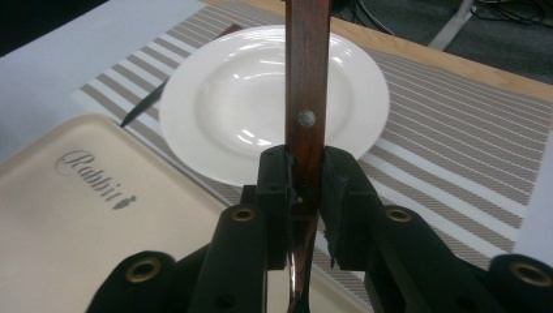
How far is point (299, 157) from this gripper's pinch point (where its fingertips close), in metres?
0.025

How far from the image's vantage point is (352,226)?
0.240ft

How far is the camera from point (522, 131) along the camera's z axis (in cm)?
26.4

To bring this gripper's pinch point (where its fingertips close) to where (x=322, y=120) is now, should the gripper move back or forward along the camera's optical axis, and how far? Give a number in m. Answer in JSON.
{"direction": "back", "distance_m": 0.027}

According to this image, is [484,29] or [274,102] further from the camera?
[484,29]

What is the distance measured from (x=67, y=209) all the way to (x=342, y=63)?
0.292 metres

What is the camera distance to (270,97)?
0.301 m

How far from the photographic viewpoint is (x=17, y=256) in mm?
225

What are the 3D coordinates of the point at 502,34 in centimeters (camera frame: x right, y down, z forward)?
(107.1, -57.6, 133.0)

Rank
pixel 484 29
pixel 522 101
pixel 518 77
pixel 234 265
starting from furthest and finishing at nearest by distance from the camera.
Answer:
pixel 484 29 > pixel 518 77 > pixel 522 101 > pixel 234 265

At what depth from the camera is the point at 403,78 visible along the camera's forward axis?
0.316m

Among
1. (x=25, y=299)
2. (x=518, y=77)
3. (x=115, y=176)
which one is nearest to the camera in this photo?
(x=25, y=299)

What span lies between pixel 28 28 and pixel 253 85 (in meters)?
0.425

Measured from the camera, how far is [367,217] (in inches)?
2.84

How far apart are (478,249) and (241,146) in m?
0.204

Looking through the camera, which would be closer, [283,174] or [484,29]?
[283,174]

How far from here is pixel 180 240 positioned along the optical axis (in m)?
0.223

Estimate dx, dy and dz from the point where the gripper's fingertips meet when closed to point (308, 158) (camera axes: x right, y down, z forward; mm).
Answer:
(1, -6, -25)

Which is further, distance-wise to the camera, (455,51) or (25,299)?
(455,51)

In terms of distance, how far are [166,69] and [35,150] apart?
161mm

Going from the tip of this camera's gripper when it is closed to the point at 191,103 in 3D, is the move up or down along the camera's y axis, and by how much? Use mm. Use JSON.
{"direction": "up", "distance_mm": 58}

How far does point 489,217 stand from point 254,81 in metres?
0.250

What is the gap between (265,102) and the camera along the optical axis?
0.298 m

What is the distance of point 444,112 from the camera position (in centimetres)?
28.3

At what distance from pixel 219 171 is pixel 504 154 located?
249 millimetres

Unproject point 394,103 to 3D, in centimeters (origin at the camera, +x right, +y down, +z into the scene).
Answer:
(12.4, -5.5, 29.5)

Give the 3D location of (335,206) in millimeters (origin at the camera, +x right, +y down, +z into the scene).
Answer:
(16, 14, 77)
